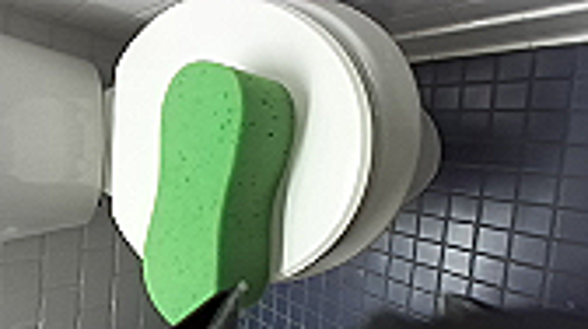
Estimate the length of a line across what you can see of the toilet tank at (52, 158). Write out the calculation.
True size ≈ 33.1 cm
Edges: (52, 54), (52, 229)
Size in the image = 229 − 54 = 175 px
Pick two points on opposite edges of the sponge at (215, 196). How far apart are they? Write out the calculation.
True size ≈ 10.7 cm
Edges: (159, 189), (270, 203)
Size in the image = √((270 − 159)² + (203 − 189)²) = 112 px
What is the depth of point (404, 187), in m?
0.270
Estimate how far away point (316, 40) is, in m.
0.260
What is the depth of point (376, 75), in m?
0.256
